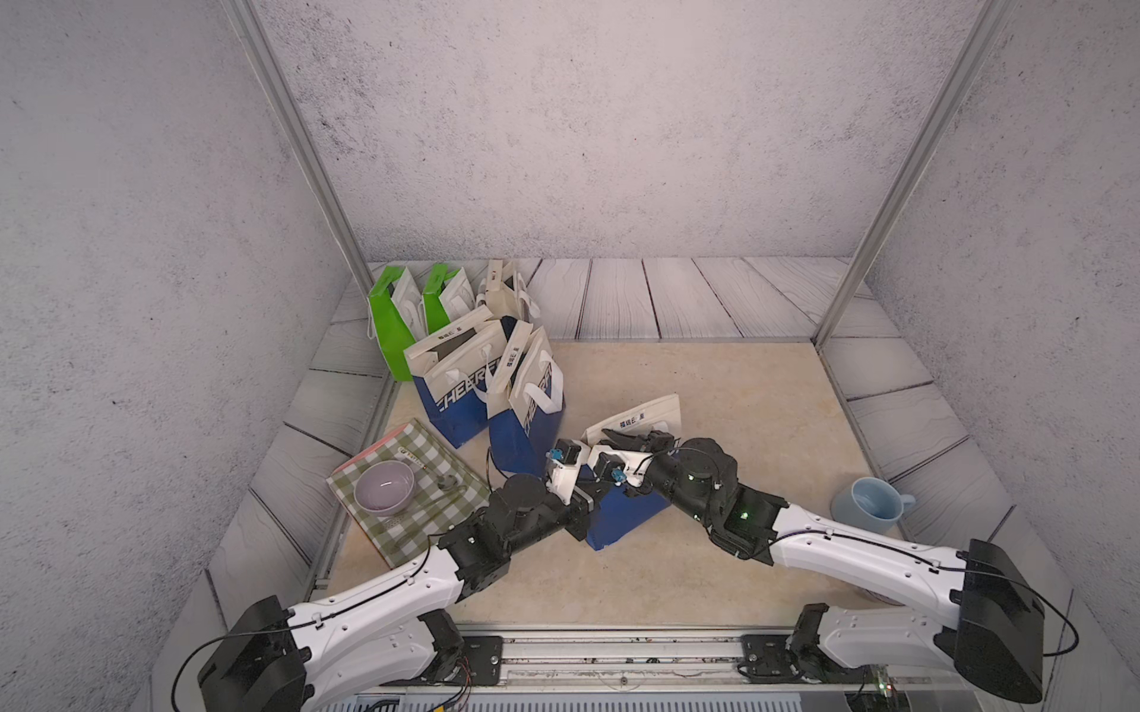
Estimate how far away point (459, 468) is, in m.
0.966
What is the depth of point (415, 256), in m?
1.072
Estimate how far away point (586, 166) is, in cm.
91.6
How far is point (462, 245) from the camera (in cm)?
105.5
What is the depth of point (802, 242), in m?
1.047
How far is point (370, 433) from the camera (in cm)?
109.8
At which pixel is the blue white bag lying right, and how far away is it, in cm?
(525, 400), 84.0 cm
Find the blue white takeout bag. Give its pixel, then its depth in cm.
(452, 369), 87.3 cm
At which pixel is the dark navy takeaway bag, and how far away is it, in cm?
(504, 295), 99.7 cm
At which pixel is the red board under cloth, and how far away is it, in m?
(382, 441), 1.025 m
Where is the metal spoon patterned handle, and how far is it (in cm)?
(446, 482), 95.1 cm
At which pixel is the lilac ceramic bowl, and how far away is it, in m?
(386, 486), 0.929 m
